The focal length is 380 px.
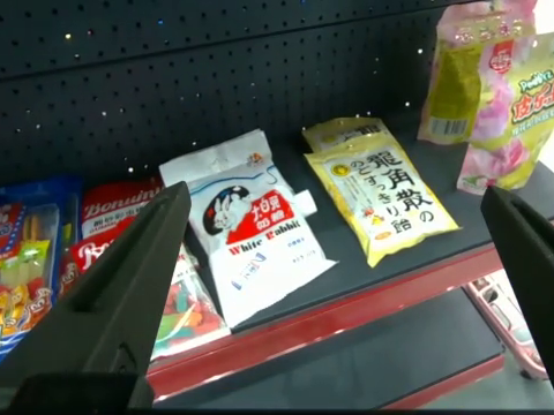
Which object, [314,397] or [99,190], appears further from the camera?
[314,397]

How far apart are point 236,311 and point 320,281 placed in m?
0.10

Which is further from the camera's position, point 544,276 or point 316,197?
point 316,197

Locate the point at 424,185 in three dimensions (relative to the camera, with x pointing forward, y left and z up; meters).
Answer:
(0.491, -0.196, 0.030)

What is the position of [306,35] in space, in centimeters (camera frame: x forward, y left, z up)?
(49.6, -3.9, 22.4)

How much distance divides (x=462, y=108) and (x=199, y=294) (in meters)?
0.44

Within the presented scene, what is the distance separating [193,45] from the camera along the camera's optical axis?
46.2 cm

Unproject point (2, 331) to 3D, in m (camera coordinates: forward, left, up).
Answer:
(0.377, 0.256, -0.117)

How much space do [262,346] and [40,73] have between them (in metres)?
0.38

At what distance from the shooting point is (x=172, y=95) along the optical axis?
1.626 feet

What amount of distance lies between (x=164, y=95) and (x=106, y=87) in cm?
6.4

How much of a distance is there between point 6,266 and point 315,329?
1.103ft

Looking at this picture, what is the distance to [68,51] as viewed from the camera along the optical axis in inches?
16.84

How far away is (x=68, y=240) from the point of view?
464 mm

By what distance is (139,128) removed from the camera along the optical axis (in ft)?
1.68

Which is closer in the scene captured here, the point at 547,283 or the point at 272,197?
the point at 547,283

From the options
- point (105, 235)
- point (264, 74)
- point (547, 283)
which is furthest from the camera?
point (264, 74)

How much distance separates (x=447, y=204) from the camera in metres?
0.49

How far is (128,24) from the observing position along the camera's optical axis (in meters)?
0.43

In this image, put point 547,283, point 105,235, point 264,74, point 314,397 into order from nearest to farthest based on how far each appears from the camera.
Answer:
point 547,283 < point 105,235 < point 264,74 < point 314,397

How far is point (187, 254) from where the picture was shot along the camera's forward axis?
410 millimetres

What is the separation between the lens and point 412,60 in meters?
0.57

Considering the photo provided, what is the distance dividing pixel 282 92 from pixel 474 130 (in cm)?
26.2
